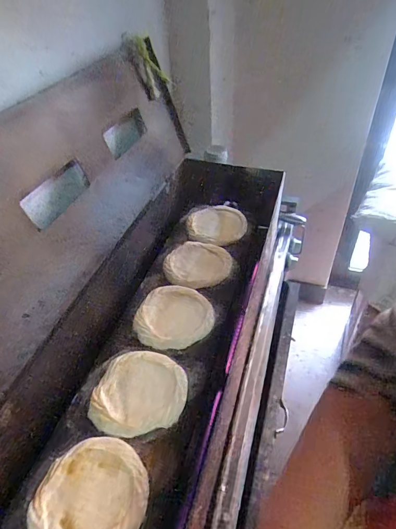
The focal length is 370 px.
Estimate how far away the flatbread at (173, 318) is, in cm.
67.4
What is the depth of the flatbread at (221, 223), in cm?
89.2
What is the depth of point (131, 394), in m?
0.56
